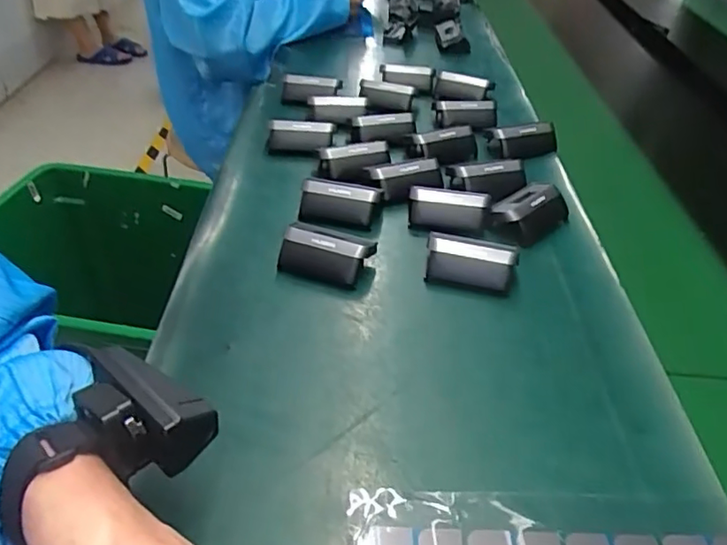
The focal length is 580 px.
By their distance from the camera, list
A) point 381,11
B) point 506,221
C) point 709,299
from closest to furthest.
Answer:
1. point 506,221
2. point 709,299
3. point 381,11

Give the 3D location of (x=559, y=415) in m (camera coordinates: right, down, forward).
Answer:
(0.127, 0.093, 0.376)

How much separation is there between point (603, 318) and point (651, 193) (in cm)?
30.9

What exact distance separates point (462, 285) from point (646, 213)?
32.9cm

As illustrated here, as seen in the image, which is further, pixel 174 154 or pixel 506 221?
pixel 174 154

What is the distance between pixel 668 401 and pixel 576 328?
3.09 inches

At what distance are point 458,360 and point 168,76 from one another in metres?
0.86

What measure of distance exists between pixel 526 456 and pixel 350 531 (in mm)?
118

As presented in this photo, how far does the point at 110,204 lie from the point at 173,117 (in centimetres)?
30.3

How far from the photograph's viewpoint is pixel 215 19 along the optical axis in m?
0.81

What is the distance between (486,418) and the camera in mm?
372

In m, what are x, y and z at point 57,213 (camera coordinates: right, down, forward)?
(-0.474, -0.091, 0.899)

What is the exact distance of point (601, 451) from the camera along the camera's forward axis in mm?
356

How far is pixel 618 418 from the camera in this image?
14.73 inches

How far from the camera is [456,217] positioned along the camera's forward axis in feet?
1.71

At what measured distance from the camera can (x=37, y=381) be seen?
279 millimetres

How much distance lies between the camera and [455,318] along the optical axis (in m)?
0.44

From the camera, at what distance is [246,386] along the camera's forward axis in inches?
15.07

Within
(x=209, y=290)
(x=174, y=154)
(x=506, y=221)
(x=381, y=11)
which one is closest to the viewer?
(x=209, y=290)

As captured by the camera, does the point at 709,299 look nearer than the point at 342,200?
No

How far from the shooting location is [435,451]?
0.35 metres

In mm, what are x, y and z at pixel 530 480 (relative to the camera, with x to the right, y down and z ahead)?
(98, 122, 339)

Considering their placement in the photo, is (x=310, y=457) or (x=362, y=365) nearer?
(x=310, y=457)
